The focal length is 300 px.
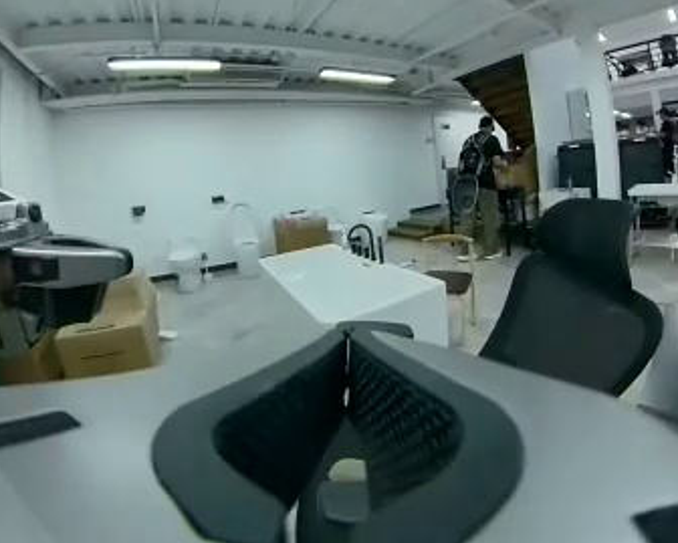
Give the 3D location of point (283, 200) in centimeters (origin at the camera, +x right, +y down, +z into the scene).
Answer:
(-91.0, -111.3, 482.5)

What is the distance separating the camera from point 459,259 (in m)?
3.917

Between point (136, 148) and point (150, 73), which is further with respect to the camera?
point (136, 148)

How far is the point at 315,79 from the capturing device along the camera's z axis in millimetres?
4366

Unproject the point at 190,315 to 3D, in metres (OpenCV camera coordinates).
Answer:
(-1.537, 0.513, 3.145)

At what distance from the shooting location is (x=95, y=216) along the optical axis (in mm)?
3631

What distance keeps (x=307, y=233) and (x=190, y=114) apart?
2489 millimetres

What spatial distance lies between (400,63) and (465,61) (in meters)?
1.192

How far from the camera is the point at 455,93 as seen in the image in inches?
196.12

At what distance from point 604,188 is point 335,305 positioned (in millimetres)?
3337

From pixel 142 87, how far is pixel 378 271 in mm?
3879

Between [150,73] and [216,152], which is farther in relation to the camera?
[216,152]

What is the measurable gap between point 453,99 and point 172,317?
6.120 m

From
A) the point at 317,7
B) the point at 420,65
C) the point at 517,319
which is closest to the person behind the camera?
the point at 517,319

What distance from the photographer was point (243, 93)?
12.084 ft

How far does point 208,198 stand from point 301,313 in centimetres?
337.5

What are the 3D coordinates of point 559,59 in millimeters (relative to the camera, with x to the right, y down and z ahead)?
(3414, -3004, 3210)

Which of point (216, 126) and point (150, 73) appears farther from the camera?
point (216, 126)

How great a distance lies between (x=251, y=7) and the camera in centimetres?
213.4

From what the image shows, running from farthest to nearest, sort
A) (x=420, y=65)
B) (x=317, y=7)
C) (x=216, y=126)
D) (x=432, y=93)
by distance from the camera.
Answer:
(x=432, y=93) → (x=216, y=126) → (x=420, y=65) → (x=317, y=7)

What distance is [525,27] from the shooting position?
8.375ft

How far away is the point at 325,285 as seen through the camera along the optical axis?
1.928 m

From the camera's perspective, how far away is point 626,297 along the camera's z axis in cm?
48.7
